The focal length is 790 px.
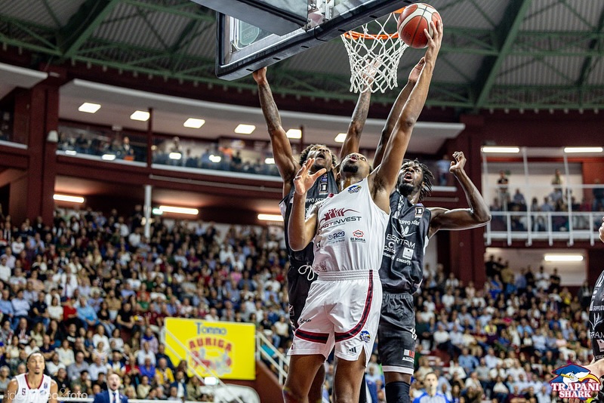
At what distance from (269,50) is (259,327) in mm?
15387

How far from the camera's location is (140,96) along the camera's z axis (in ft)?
90.5

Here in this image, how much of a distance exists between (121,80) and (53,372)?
571 inches

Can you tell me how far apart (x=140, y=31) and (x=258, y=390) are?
13.0 metres

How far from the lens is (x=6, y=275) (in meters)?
19.6

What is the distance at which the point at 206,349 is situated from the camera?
20219 millimetres

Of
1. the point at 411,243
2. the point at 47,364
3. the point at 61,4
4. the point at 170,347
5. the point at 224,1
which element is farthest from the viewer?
the point at 61,4

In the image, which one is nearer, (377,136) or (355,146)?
(355,146)

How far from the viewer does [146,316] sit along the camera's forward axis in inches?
787

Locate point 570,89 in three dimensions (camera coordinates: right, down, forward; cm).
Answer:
(1049, -438, 3072)

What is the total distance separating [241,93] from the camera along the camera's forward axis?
2961cm

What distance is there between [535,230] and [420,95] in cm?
2520

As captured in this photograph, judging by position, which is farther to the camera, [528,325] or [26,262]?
[528,325]

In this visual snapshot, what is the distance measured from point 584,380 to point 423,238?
12.6 feet

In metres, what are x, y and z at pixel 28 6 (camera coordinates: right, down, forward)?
(-8.47, -6.04, 24.31)

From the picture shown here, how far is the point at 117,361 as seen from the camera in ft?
53.9

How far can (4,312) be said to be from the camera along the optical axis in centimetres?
1752

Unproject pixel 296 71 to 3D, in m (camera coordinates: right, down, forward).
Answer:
(-0.21, -4.83, 29.16)

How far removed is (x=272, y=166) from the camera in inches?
1164

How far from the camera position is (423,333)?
23.2 metres

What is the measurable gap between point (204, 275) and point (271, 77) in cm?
844

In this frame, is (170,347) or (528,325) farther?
(528,325)

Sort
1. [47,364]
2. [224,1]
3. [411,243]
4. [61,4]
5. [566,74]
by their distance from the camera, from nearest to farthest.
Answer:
[224,1], [411,243], [47,364], [61,4], [566,74]
